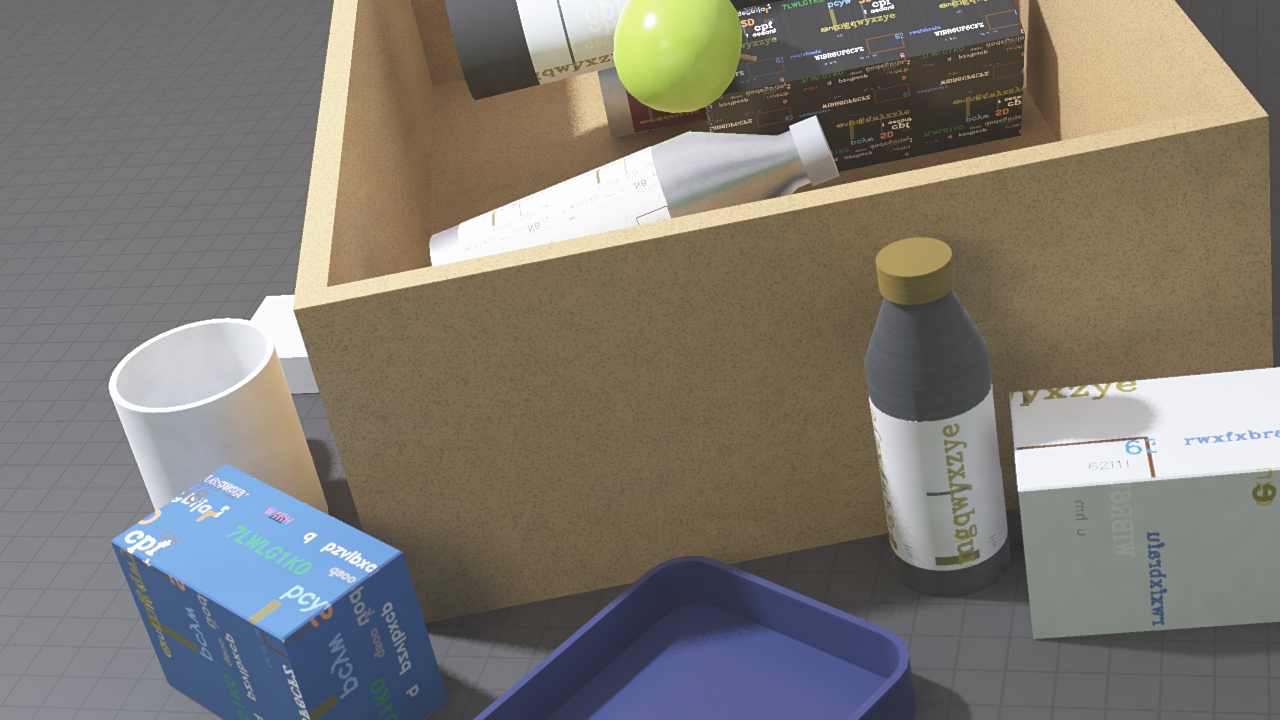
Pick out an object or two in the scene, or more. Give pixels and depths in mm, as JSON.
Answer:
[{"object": "bottle", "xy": [935, 427], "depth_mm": 813}]

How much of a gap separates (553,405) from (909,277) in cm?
16.5

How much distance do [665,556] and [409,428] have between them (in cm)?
13.2

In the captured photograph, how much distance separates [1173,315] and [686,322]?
207 mm

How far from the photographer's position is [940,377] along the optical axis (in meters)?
0.80

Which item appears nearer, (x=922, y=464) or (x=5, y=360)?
(x=922, y=464)

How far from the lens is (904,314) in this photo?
800 mm

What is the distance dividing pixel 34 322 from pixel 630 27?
419 mm

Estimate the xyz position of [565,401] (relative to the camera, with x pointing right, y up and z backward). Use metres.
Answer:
(-0.031, -0.018, -0.855)

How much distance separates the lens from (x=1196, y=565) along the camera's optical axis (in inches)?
31.47

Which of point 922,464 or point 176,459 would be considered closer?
point 922,464

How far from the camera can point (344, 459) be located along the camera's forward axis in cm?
86.1

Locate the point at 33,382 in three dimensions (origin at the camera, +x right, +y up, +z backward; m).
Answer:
(-0.348, -0.013, -1.163)

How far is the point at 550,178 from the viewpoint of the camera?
125.5cm

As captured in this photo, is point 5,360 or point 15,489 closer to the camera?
point 15,489

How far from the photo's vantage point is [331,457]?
3.410 ft

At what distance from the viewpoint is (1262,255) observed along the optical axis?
844 millimetres

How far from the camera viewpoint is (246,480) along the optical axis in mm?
883
